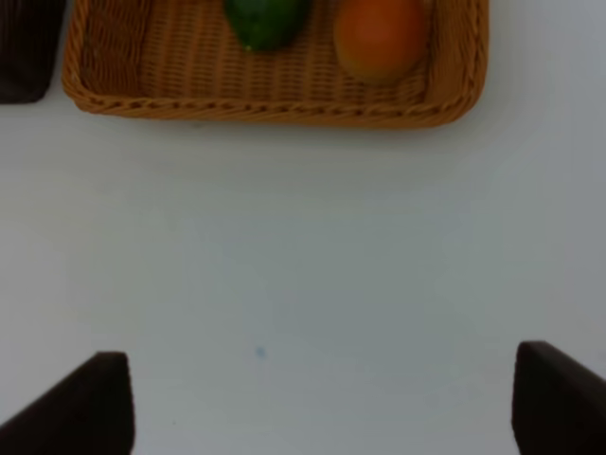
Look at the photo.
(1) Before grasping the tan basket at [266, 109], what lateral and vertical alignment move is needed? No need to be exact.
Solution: 3 cm to the left / 0 cm up
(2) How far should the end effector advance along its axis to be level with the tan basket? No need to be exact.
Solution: 29 cm
